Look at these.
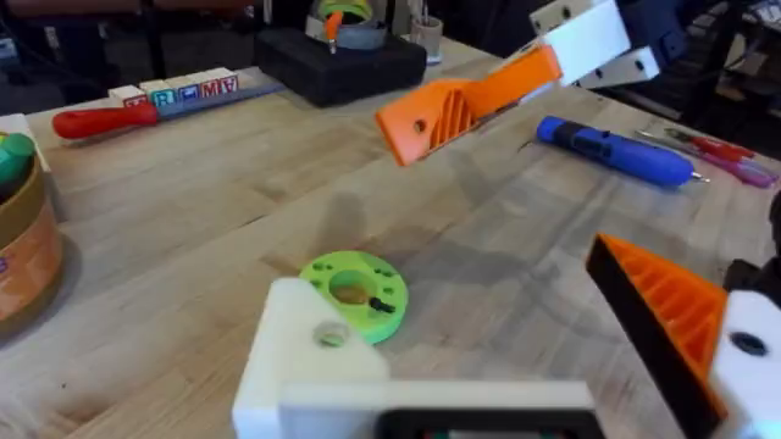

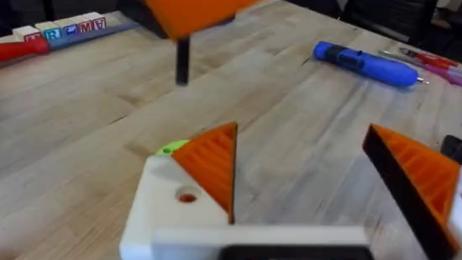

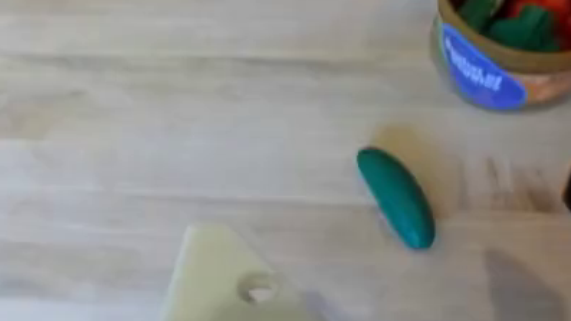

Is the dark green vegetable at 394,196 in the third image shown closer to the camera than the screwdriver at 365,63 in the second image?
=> Yes.
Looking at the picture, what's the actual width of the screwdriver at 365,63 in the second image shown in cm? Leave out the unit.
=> 4.4
